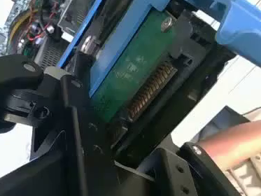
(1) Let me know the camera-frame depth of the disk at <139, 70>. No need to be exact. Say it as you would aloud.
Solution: four inches
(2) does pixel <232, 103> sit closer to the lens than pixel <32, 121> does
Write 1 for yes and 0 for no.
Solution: 0
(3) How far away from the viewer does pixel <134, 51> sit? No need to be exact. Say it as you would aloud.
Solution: five inches
